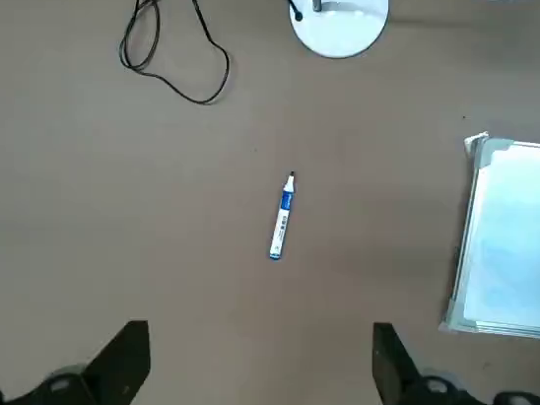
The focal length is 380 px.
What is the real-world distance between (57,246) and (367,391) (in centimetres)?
54.9

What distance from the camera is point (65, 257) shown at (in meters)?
0.620

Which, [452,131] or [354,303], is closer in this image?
[452,131]

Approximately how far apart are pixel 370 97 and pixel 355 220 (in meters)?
0.184

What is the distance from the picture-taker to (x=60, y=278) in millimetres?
624

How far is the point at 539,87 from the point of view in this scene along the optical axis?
538mm

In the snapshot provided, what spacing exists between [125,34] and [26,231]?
346 millimetres

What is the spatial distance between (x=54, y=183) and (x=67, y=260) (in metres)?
0.124

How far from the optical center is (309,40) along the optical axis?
547 mm

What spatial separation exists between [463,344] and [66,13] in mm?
792

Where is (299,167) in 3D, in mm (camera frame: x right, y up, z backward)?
(44, 53, -577)

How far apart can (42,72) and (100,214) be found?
0.230m

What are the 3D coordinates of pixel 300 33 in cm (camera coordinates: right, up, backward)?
(4.3, 24.3, -54.6)

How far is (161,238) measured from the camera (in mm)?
605

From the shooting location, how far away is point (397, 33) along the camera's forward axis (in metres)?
0.544

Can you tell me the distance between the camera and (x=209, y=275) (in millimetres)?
606

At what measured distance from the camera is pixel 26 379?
0.648 m

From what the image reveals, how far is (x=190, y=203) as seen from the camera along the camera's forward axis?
1.953 feet

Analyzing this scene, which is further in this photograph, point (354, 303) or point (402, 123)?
point (354, 303)

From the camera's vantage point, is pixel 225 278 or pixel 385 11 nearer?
pixel 385 11

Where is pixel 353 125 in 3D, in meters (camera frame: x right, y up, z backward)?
(0.124, 0.114, -0.564)
